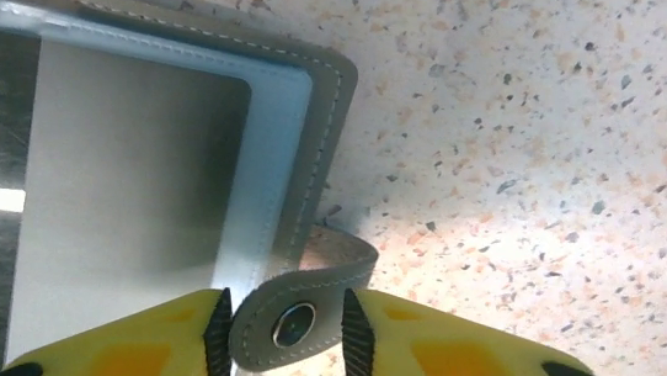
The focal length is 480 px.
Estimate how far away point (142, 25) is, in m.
0.09
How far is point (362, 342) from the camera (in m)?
0.08
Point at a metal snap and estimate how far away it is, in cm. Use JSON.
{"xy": [294, 323], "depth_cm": 9.2}
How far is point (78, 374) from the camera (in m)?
0.06
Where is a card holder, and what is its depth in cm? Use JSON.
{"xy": [119, 154], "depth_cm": 9.8}
